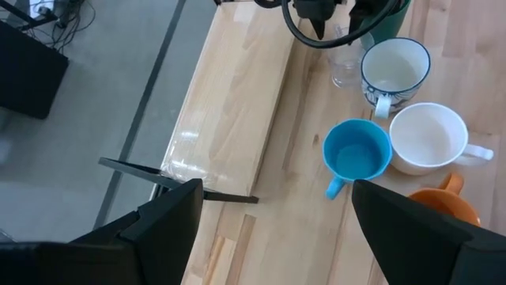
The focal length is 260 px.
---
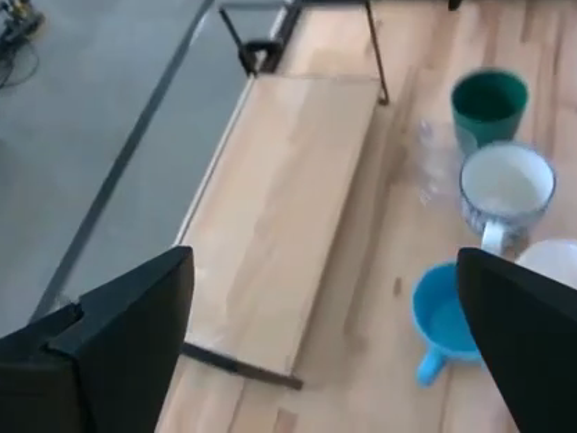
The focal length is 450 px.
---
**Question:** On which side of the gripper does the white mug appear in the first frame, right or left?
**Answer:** right

